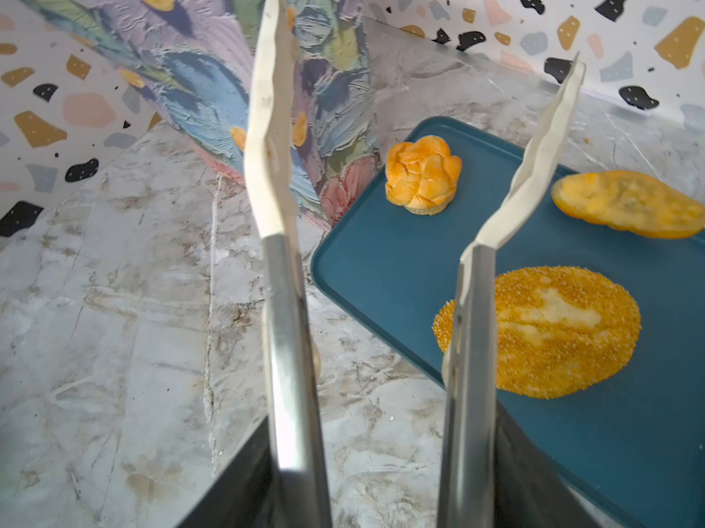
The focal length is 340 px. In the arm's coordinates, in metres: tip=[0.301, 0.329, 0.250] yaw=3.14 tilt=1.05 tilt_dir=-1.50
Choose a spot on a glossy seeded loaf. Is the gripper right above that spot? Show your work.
Glossy seeded loaf: pixel (554, 333)
Spot straight below the gripper: (417, 444)
Error right in the image ≈ 0.109 m
Error up in the image ≈ 0.063 m
Image right, in the arm's axes = (cos(yaw), sin(yaw)) = (cos(3.14), sin(3.14)) = (-1.000, 0.002)
Image up, in the arm's axes = (-sin(yaw), cos(yaw)) = (-0.002, -1.000)
Move = error right * image right + error up * image up = 0.109 * (-1.000, 0.002) + 0.063 * (-0.002, -1.000) = (-0.109, -0.063) m
Goal = tip + move = (0.301, 0.329) + (-0.109, -0.063) = (0.192, 0.266) m
Distance to move = sqrt((-0.109)^2 + (-0.063)^2) = 0.126 m
Lined up (within 0.02 m)? 0.126 >= 0.02, so no
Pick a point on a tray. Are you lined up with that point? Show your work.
Tray: pixel (668, 396)
Spot straight below the gripper: (417, 444)
Error right in the image ≈ 0.212 m
Error up in the image ≈ 0.029 m
Image right, in the arm's axes = (cos(yaw), sin(yaw)) = (cos(3.14), sin(3.14)) = (-1.000, 0.002)
Image up, in the arm's axes = (-sin(yaw), cos(yaw)) = (-0.002, -1.000)
Move = error right * image right + error up * image up = 0.212 * (-1.000, 0.002) + 0.029 * (-0.002, -1.000) = (-0.212, -0.029) m
Goal = tip + move = (0.301, 0.329) + (-0.212, -0.029) = (0.089, 0.300) m
Distance to move = sqrt((-0.212)^2 + (-0.029)^2) = 0.214 m
Lined up (within 0.02 m)? 0.214 >= 0.02, so no
